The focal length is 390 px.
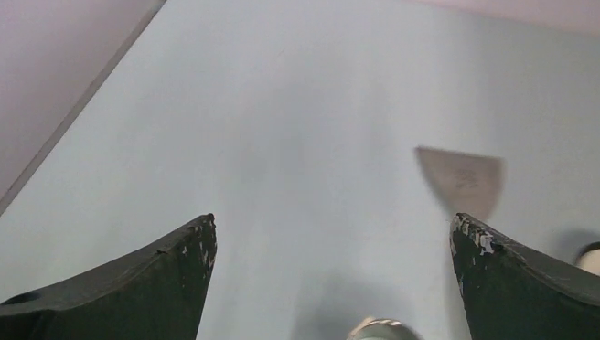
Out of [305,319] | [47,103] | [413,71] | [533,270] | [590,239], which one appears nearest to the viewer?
[533,270]

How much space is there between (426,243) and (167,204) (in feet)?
0.716

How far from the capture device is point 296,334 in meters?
0.276

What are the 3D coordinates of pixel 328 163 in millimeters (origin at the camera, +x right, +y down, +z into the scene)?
(28, -6, 371)

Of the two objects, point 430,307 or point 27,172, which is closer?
point 430,307

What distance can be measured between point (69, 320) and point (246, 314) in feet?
0.739

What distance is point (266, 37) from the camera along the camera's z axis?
0.483m

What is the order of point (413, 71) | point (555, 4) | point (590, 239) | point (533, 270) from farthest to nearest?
1. point (555, 4)
2. point (413, 71)
3. point (590, 239)
4. point (533, 270)

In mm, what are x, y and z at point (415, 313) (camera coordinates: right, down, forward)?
(87, 108, 287)

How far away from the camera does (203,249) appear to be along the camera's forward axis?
13.7 centimetres

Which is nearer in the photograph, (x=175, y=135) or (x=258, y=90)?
(x=175, y=135)

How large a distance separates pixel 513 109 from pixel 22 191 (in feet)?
1.597

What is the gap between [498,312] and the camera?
10.1 cm

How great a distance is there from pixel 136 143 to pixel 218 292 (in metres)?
0.165

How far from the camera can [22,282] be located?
0.291 metres

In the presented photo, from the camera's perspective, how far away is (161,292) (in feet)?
0.344

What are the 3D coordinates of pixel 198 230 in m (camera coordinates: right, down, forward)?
(-0.033, 0.020, 0.133)

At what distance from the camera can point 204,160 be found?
1.199ft

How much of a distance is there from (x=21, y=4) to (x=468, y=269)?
0.412 metres

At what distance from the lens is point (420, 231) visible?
1.085 feet

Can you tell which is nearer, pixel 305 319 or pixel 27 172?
pixel 305 319

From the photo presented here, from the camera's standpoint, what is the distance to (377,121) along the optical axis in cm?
40.8

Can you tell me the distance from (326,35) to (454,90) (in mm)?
171
